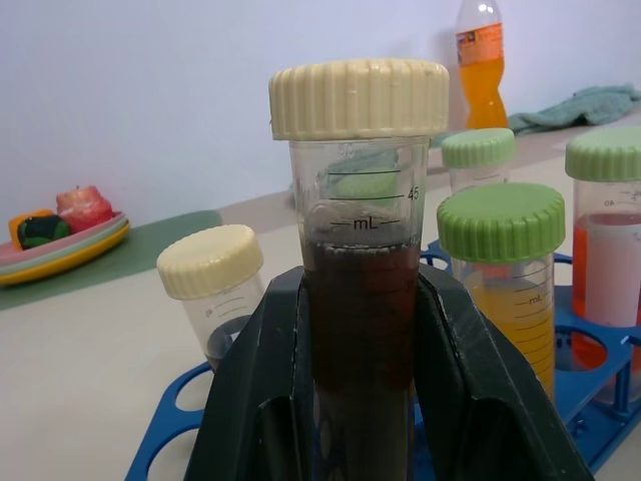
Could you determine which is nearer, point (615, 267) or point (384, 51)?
point (615, 267)

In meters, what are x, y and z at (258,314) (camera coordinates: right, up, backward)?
(-0.012, -0.014, -0.074)

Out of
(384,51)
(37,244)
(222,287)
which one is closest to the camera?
(222,287)

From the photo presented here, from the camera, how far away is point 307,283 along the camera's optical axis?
0.083 m

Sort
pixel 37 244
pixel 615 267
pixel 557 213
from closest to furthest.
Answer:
pixel 557 213, pixel 615 267, pixel 37 244

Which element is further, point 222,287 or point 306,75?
point 222,287

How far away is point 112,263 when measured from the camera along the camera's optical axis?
0.504 metres

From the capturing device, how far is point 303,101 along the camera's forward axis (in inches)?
2.67

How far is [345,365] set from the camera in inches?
3.21

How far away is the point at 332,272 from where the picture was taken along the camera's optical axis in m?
0.077

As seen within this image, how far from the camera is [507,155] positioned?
184 millimetres

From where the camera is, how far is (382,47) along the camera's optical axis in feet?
1.951

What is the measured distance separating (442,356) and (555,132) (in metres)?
0.664

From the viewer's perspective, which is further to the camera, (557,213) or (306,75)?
(557,213)

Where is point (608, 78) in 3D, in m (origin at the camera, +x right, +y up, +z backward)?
(0.480, 0.271, -0.653)

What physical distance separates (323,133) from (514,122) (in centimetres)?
67.6

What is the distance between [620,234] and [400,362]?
0.112 m

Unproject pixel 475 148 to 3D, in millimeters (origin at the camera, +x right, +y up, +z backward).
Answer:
(72, 43, -183)

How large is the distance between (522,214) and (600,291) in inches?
3.28

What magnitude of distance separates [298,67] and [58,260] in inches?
20.63

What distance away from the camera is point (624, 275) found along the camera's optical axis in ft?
0.482

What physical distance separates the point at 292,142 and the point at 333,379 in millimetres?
50

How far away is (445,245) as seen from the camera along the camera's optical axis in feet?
0.383
